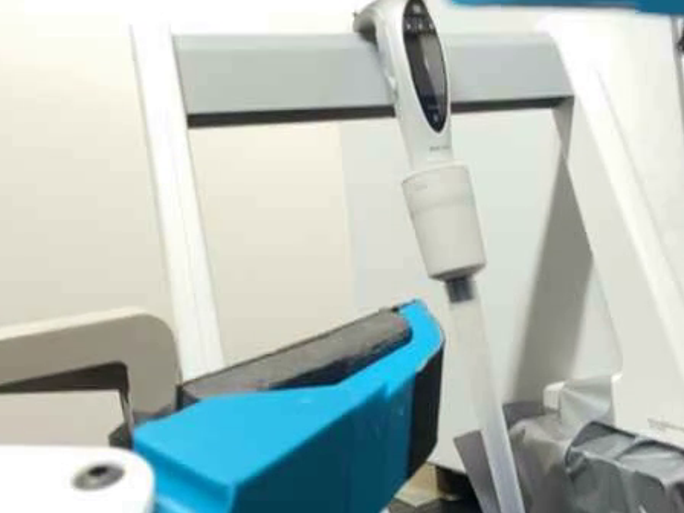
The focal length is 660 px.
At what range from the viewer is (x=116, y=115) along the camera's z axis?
0.954 m

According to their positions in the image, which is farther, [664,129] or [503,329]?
[503,329]

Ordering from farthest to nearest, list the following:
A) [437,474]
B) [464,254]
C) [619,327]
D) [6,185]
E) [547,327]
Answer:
[6,185], [437,474], [547,327], [619,327], [464,254]

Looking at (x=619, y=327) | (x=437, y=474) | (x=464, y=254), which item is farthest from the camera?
(x=437, y=474)

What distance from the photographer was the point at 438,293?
1.931ft

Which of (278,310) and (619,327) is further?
(278,310)

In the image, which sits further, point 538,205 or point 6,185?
point 6,185

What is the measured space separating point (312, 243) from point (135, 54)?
722mm

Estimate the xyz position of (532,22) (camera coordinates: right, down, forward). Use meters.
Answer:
(0.137, -0.170, 0.478)

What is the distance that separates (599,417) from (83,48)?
837 mm

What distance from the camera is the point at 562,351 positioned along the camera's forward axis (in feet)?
1.622

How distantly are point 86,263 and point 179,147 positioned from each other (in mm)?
661

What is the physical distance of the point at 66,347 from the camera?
28.6 centimetres

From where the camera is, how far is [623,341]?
419mm

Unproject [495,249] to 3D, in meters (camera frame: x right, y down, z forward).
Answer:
(0.123, -0.006, 0.535)

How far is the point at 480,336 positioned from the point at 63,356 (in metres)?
0.196

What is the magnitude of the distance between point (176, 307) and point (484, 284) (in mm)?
308

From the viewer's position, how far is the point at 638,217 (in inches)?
16.19

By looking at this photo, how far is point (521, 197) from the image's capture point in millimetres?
510

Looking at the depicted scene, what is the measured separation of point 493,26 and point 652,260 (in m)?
0.221

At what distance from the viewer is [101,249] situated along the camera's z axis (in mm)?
941

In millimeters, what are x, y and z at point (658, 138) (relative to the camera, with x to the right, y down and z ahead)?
(202, -76, 426)

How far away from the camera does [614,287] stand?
1.378 feet
